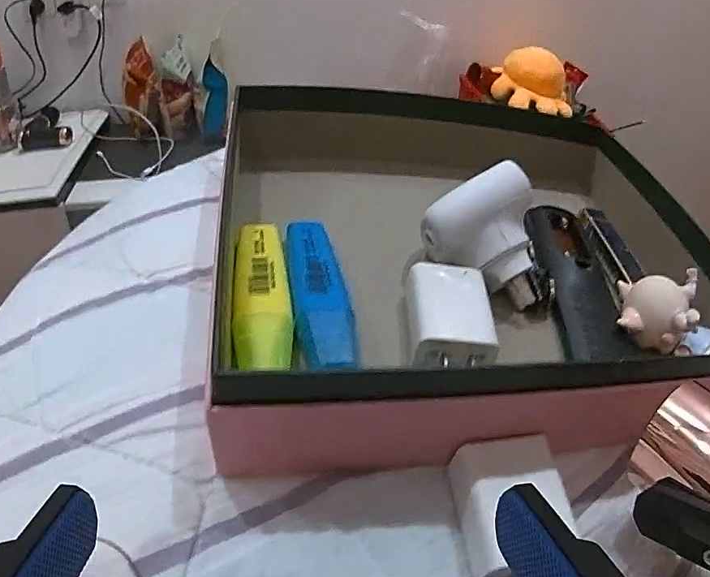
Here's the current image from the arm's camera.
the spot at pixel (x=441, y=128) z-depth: 34.1 centimeters.
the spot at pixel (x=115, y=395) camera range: 18.7 centimeters.
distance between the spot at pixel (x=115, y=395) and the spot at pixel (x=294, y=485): 8.4 centimeters.
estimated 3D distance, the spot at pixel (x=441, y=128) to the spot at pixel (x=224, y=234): 21.0 centimeters.
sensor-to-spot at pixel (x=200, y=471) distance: 16.9 centimeters.
